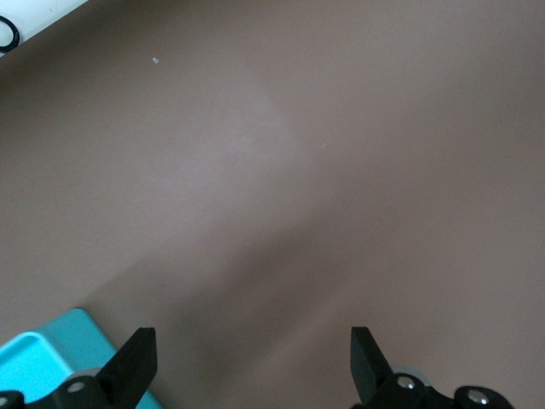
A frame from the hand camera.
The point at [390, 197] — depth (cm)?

42.0 cm

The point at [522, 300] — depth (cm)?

43.6 cm

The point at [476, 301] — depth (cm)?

42.9 cm

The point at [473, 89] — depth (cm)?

42.6 cm

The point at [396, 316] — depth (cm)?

42.2 cm

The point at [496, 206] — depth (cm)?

43.2 cm

